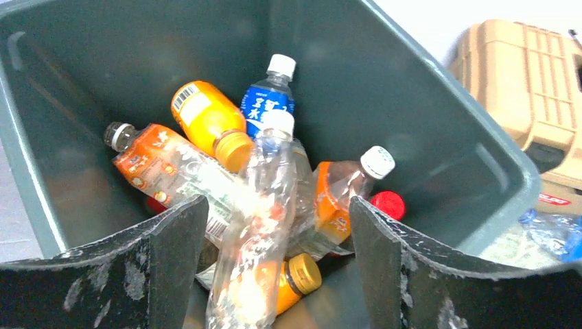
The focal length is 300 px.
If you scatter-plot the objects' pixel coordinates on matplotlib's default y-up axes without inverting them, which of the blue-labelled bottle at (268, 96) or the white cap at (377, 160) is plotted higher? -> the white cap
In a horizontally flipped copy of this photo, is the blue-labelled bottle at (268, 96) to the right or left of the white cap at (377, 160)? -> right
Which direction, right or left, must x grow across the image so that the white cap at (377, 160) gets a smaller x than the blue-labelled bottle at (268, 96)? -> left
Would it be wrong to say the part of the bin at (99, 57) is in the right half of the picture? -> yes
Scanning the photo from top to bottom, which of the white cap at (377, 160) or the blue-labelled bottle at (268, 96) would you reach first? -> the blue-labelled bottle
